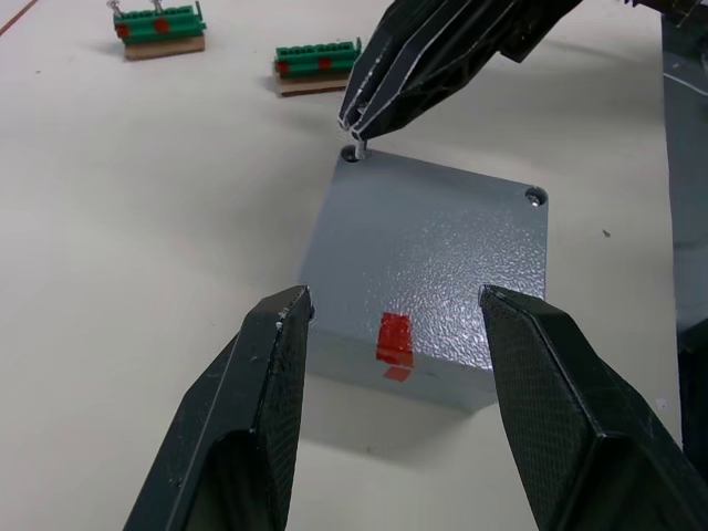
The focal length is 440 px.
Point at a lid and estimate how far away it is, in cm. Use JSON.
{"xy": [437, 253], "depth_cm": 13.5}
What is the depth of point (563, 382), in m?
0.06
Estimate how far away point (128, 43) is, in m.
0.24
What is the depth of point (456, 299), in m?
0.13
